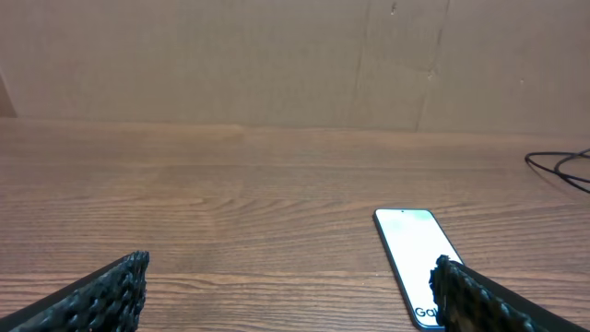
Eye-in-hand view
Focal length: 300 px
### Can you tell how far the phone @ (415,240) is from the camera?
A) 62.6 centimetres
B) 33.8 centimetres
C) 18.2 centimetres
B)

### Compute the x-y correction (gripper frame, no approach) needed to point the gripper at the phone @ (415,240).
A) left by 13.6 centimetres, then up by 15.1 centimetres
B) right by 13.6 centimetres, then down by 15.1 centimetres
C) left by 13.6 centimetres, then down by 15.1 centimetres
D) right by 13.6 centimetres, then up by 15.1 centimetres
B)

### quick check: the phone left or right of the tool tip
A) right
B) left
A)

